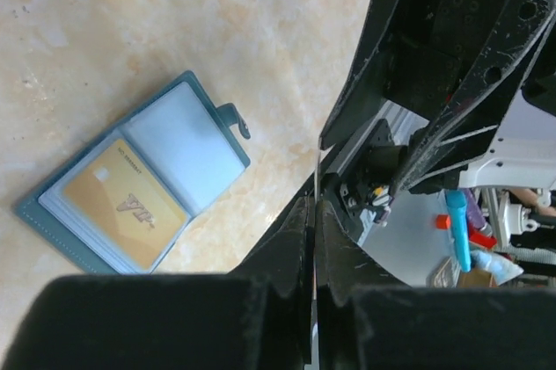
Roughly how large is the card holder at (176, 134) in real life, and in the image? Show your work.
True size ≈ 16.6 cm
Edges: (63, 254), (237, 110)
Size in the image = √((237 − 63)² + (254 − 110)²) = 226 px
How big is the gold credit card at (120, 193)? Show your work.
True size ≈ 8.4 cm
Edges: (90, 163), (169, 242)
Size in the image = √((169 − 90)² + (242 − 163)²) = 112 px
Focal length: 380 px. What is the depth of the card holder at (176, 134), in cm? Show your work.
Depth = focal length × true size / size in the image = 380 × 16.6 / 226 = 27.9 cm
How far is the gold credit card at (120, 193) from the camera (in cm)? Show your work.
Depth = focal length × true size / size in the image = 380 × 8.4 / 112 = 28.5 cm
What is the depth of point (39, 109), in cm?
23.9
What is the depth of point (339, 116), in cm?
22.9
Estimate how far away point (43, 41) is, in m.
0.242
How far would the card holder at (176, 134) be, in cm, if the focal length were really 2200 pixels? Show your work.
Depth = focal length × true size / size in the image = 2200 × 16.6 / 226 = 161.6 cm
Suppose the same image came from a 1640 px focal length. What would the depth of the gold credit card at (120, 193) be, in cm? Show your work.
Depth = focal length × true size / size in the image = 1640 × 8.4 / 112 = 123.0 cm
